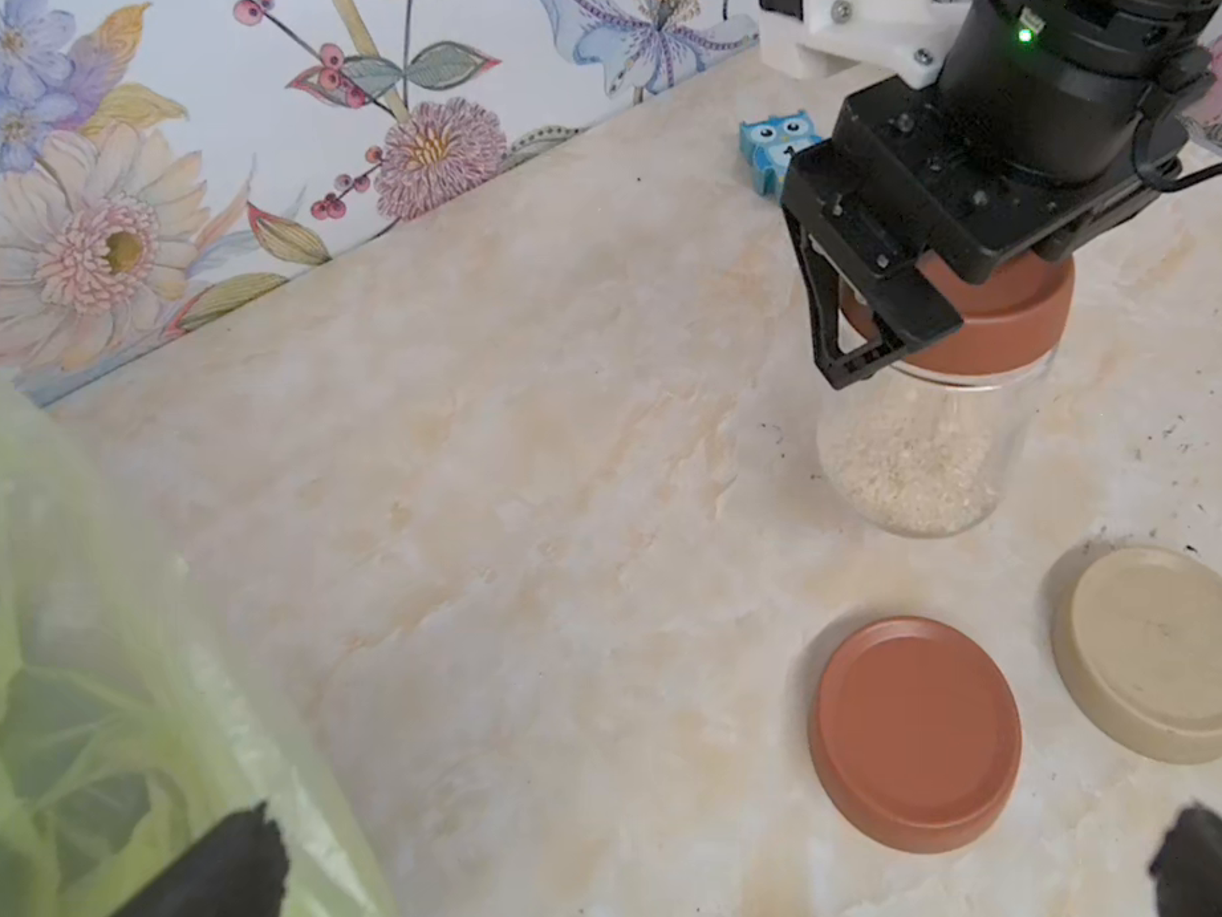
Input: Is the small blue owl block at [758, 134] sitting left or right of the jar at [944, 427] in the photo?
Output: Left
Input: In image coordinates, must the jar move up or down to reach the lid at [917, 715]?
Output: Down
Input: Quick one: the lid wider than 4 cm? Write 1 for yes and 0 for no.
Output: 1
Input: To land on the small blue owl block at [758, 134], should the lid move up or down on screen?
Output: Up
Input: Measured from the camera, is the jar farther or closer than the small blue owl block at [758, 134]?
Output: Closer
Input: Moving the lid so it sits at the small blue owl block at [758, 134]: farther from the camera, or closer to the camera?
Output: Farther
